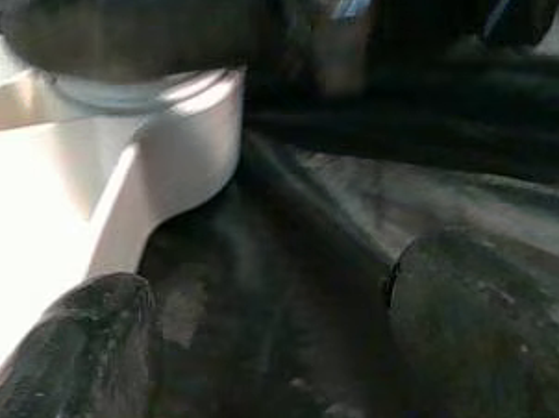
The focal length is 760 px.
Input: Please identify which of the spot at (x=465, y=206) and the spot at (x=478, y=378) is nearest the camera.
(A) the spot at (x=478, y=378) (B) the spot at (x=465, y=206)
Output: (A)
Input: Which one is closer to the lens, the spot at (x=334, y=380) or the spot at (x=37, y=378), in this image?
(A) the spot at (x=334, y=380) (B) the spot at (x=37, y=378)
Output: (B)
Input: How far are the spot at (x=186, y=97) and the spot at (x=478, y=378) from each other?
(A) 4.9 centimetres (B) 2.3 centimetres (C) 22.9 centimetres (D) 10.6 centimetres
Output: (D)
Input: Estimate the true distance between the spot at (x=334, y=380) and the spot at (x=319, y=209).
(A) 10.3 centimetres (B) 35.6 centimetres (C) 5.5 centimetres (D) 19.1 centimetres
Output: (C)
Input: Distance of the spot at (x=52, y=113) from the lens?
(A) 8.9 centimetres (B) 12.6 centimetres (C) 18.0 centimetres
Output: (C)
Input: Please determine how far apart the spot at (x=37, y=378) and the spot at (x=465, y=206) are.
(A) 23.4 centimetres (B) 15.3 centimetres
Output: (B)
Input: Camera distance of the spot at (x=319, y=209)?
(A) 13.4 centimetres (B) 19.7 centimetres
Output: (B)
